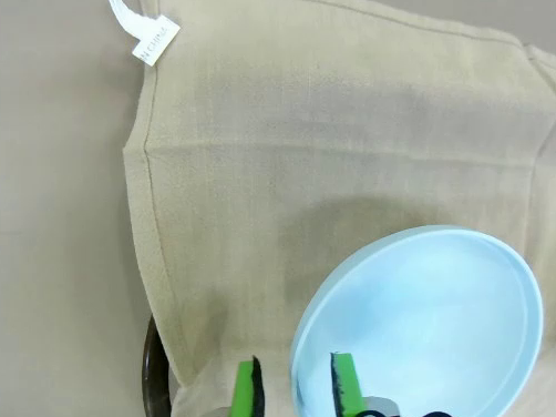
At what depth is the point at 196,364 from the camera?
6.99 inches

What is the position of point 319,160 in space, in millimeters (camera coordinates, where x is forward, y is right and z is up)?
(176, 18, 21)

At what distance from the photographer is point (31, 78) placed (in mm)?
162

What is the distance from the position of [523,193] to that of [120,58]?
0.705 feet

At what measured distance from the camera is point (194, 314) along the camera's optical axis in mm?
175

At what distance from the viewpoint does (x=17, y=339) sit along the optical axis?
184mm

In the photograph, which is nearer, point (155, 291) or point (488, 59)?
point (155, 291)

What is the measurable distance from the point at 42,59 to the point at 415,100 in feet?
0.571

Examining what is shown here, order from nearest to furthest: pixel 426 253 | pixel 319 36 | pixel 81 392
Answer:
pixel 426 253 < pixel 319 36 < pixel 81 392

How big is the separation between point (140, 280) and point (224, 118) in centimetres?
8.8

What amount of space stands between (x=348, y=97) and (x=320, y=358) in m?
0.108

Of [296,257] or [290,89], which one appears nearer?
[290,89]

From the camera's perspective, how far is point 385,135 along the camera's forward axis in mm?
175

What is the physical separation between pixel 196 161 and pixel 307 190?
0.167 ft

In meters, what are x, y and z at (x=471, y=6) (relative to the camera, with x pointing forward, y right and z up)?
(0.174, 0.099, 0.107)

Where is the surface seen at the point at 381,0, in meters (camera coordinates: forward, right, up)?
(0.170, 0.049, 0.100)

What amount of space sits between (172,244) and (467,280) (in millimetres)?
125

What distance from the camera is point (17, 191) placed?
0.560 ft

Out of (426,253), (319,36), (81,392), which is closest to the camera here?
(426,253)

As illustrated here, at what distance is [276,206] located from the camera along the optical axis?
0.589ft

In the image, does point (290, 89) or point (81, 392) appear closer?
point (290, 89)

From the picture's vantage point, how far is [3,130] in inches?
6.47

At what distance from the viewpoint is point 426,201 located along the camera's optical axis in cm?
18.8
